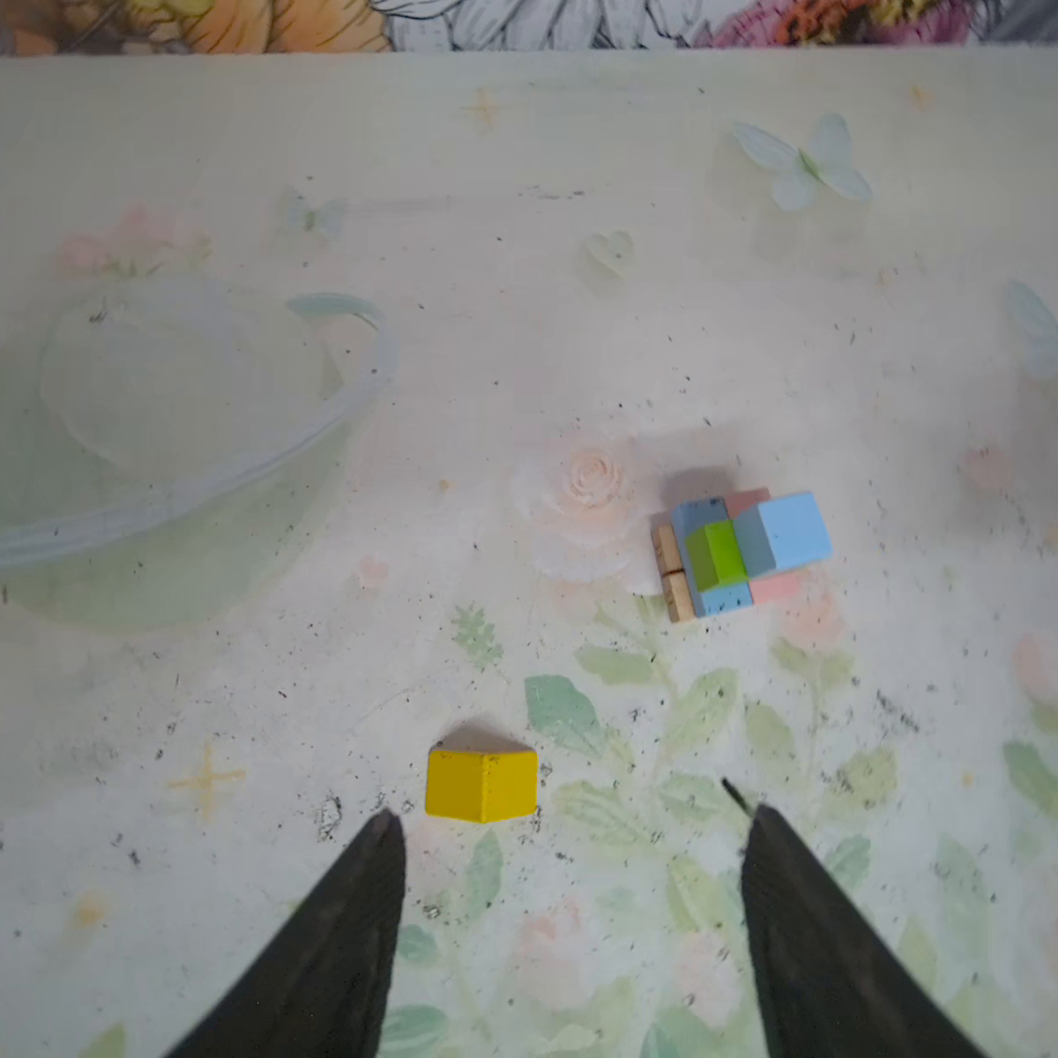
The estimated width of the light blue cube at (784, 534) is four centimetres.
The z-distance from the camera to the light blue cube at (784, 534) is twenty-seven centimetres.
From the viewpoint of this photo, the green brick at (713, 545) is thirty centimetres away.
